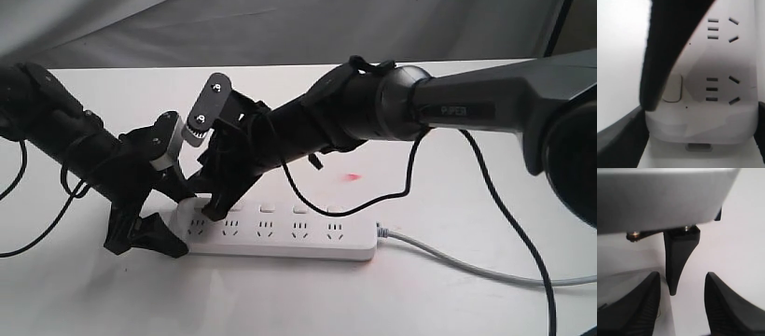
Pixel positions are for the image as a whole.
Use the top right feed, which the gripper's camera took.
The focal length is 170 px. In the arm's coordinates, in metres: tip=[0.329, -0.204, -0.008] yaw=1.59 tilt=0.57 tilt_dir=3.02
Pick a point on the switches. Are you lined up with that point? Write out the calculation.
Switches: at (672, 89)
Going straight down, the gripper lands at: (702, 122)
Gap right in the picture ≈ -0.020 m
Gap up in the picture ≈ 0.020 m
Picture right, in the arm's axes = (cos(yaw), sin(yaw)) = (cos(1.59), sin(1.59)) = (-0.019, 1.000)
Picture up, in the arm's axes = (-sin(yaw), cos(yaw)) = (-1.000, -0.019)
Move = gap right × picture right + gap up × picture up = -0.020 × (-0.019, 1.000) + 0.020 × (-1.000, -0.019) = (-0.020, -0.020) m
New position = tip + move = (0.329, -0.204) + (-0.020, -0.020) = (0.309, -0.224) m
Distance to move = √((-0.020)² + (-0.020)²) = 0.028 m
Lined up (within 0.02 m)? 0.028 ≥ 0.02, so no
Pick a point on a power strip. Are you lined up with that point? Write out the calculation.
Power strip: at (728, 70)
Going straight down, the gripper lands at: (702, 122)
Gap right in the picture ≈ 0.016 m
Gap up in the picture ≈ 0.033 m
Picture right, in the arm's axes = (cos(yaw), sin(yaw)) = (cos(1.59), sin(1.59)) = (-0.019, 1.000)
Picture up, in the arm's axes = (-sin(yaw), cos(yaw)) = (-1.000, -0.019)
Move = gap right × picture right + gap up × picture up = 0.016 × (-0.019, 1.000) + 0.033 × (-1.000, -0.019) = (-0.033, 0.015) m
New position = tip + move = (0.329, -0.204) + (-0.033, 0.015) = (0.296, -0.189) m
Distance to move = √((-0.033)² + 0.015²) = 0.036 m
Lined up (within 0.02 m)? 0.036 ≥ 0.02, so no
